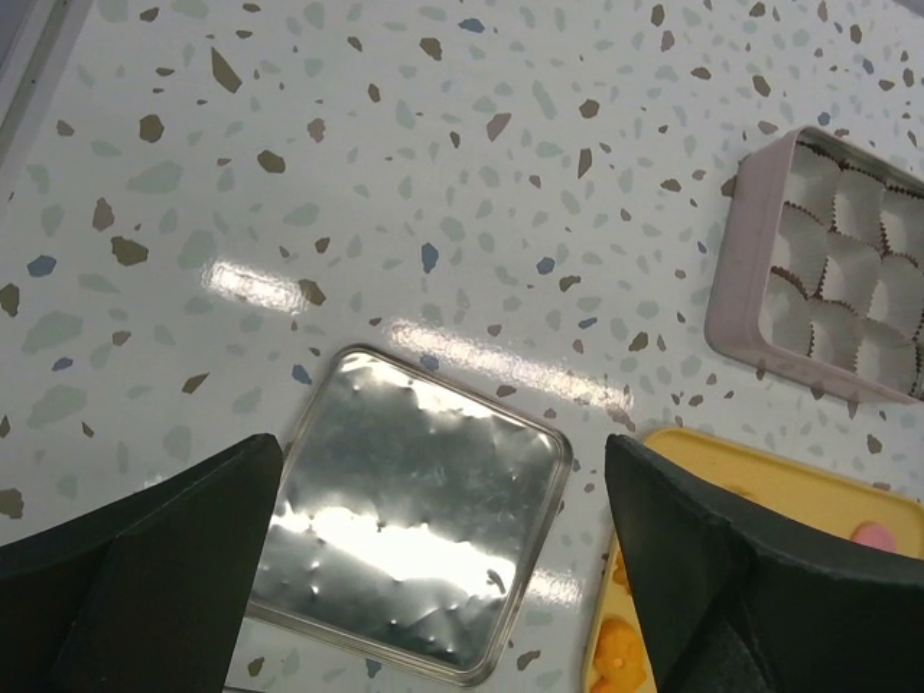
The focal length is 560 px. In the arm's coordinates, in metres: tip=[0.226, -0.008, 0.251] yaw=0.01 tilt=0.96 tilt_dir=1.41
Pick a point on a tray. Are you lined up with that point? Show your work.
Tray: at (422, 490)
Where the gripper would land if it went straight down: (367, 421)
Offset right in the picture ≈ 0.038 m
Offset up in the picture ≈ -0.046 m
Picture right, in the arm's axes = (cos(yaw), sin(yaw)) = (cos(0.01), sin(0.01)) = (1.000, 0.010)
Picture up, in the arm's axes = (-sin(yaw), cos(yaw)) = (-0.010, 1.000)
Move = offset right × picture right + offset up × picture up = 0.038 × (1.000, 0.010) + (-0.046) × (-0.010, 1.000) = (0.038, -0.046) m
New position = tip + move = (0.226, -0.008) + (0.038, -0.046) = (0.264, -0.054) m
Distance to move = √(0.038² + (-0.046)²) = 0.060 m
Lined up (within 0.02 m)? 0.060 ≥ 0.02, so no
